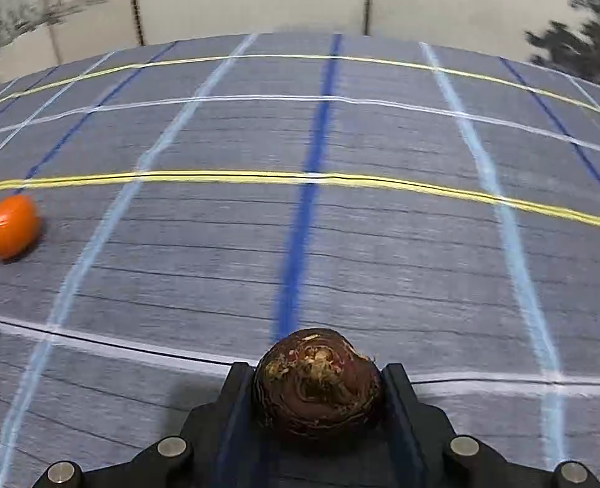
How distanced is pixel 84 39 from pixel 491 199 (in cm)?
108.6

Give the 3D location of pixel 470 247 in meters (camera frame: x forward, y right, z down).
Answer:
(0.166, 0.079, 0.001)

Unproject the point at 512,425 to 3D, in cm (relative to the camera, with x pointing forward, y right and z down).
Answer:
(10.6, 7.4, 6.2)

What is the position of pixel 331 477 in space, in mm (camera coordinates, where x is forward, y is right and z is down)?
(100, 9, 71)

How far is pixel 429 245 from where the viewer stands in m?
0.17

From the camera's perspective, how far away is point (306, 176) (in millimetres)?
206

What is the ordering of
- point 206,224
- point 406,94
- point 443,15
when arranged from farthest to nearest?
1. point 443,15
2. point 406,94
3. point 206,224

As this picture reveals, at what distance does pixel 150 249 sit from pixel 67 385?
2.92 inches

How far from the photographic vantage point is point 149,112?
0.28 meters

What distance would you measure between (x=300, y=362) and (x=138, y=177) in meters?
0.17

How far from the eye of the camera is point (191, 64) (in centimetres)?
35.7

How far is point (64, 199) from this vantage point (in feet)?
0.67

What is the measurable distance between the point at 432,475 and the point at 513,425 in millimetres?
63

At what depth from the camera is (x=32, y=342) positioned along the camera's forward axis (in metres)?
0.14

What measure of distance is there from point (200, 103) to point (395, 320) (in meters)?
0.23

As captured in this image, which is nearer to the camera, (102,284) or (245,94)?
(102,284)

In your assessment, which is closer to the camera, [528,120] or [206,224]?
[206,224]

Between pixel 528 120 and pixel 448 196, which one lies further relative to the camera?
pixel 528 120

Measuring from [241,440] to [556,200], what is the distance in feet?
0.71

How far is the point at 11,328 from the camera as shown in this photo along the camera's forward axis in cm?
14.0

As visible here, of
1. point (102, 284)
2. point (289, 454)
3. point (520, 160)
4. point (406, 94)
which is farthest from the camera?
point (406, 94)

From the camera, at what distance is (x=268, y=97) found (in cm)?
28.0

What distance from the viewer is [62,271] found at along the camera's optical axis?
6.45 inches
